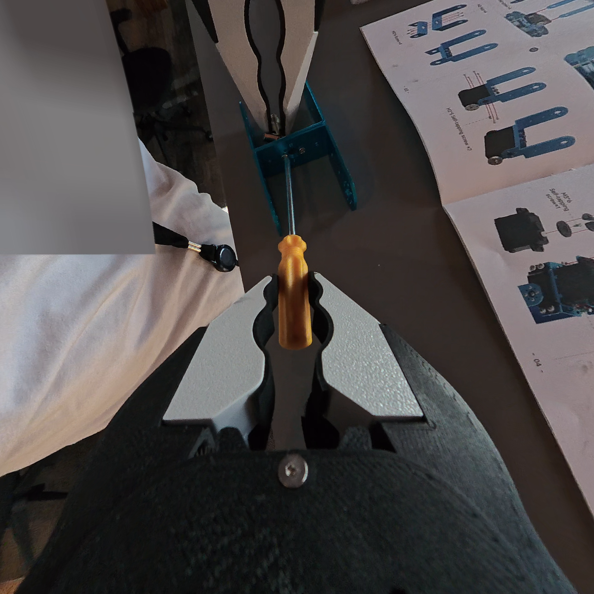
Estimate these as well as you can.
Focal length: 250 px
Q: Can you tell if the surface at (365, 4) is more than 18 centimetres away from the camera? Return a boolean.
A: true
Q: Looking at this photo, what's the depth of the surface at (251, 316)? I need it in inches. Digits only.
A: 3.9
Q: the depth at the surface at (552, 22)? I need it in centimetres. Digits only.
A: 18.6
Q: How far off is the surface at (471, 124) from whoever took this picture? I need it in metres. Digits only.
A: 0.169
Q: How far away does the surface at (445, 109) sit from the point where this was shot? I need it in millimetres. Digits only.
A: 178
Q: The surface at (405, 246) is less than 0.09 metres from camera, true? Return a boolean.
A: false
